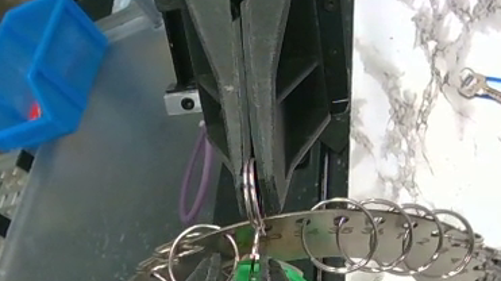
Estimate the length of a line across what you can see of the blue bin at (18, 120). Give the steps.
Real size ≈ 26.2 cm
Edge pixels: (4, 150), (73, 2)
Size in the image = √((73 − 4)² + (150 − 2)²) = 163 px
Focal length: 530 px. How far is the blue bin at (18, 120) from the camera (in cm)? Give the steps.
Depth = focal length × real size ÷ size in the image = 530 × 26.2 ÷ 163 = 85.2 cm
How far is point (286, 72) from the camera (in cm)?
18.8
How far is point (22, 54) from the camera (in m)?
0.907
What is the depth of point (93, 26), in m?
0.895
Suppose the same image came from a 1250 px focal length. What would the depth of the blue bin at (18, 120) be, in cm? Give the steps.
Depth = focal length × real size ÷ size in the image = 1250 × 26.2 ÷ 163 = 200.9 cm
